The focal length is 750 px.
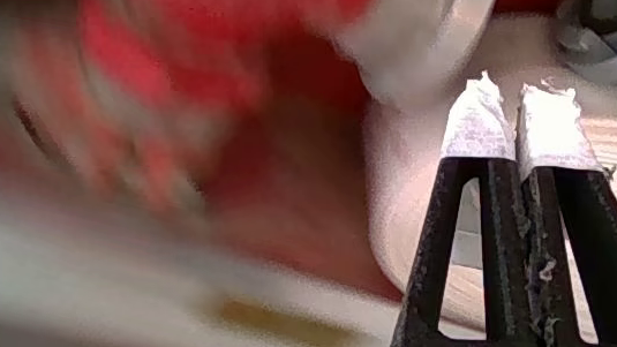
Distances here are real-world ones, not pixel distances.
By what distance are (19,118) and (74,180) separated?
4.6cm

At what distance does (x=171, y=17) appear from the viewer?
0.321m

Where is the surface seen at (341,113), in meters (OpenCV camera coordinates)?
(0.025, -0.041, 0.517)

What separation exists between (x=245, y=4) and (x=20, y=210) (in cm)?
15.3

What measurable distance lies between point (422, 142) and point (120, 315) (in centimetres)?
17.8

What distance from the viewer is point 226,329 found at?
1.371 ft

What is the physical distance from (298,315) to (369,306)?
0.146ft

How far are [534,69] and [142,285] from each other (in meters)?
0.226

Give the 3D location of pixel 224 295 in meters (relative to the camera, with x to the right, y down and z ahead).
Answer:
(-0.040, 0.061, 0.395)

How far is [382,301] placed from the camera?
43.6 centimetres

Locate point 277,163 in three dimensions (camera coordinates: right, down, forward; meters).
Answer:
(-0.016, -0.007, 0.474)

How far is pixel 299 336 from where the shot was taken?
0.422 m

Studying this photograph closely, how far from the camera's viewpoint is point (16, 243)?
0.370 meters

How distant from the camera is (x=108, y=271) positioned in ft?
1.255

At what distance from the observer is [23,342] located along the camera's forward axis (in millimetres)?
436

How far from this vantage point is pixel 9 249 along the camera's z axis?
0.373 meters

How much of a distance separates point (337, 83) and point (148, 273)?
0.596ft

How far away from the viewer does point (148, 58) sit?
13.51 inches
